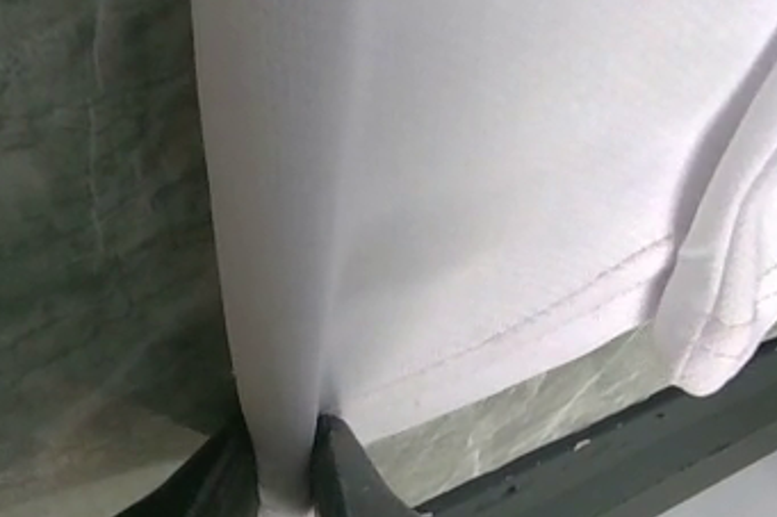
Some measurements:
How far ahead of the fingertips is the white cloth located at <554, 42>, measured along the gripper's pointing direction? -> 0.9 inches
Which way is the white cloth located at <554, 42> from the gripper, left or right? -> Right
